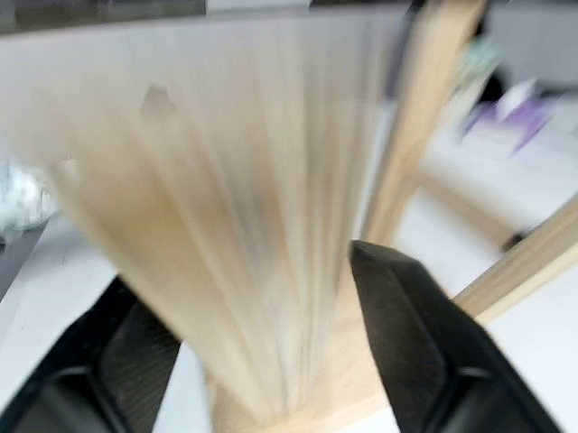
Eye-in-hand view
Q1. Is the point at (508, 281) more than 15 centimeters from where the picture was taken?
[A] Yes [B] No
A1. B

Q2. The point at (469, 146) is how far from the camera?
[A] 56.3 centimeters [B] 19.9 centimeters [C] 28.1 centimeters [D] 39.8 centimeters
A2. A

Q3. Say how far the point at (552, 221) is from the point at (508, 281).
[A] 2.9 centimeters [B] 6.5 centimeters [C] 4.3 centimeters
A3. A

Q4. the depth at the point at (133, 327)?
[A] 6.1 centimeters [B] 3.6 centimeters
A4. A

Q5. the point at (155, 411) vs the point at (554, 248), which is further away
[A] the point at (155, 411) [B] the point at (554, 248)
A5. B

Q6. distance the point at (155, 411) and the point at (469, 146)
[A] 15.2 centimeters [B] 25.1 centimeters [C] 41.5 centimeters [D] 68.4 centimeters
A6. D

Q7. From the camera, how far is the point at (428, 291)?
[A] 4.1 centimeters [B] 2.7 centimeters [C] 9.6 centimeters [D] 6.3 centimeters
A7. D

